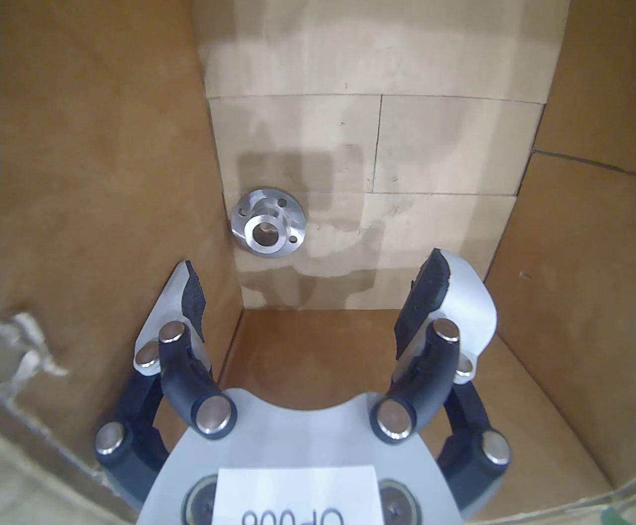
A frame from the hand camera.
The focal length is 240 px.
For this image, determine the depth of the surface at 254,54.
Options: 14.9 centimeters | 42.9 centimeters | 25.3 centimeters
14.9 centimeters
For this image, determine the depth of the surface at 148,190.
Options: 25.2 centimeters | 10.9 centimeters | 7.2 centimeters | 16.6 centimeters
10.9 centimeters
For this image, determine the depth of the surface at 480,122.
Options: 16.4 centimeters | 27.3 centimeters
16.4 centimeters
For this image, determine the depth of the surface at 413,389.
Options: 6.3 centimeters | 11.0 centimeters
6.3 centimeters
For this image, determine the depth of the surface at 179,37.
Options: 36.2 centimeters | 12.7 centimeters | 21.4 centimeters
12.7 centimeters
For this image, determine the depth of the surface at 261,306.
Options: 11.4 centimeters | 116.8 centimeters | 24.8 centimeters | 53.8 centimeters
24.8 centimeters
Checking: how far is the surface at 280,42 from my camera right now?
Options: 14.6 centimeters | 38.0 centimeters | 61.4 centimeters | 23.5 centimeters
14.6 centimeters
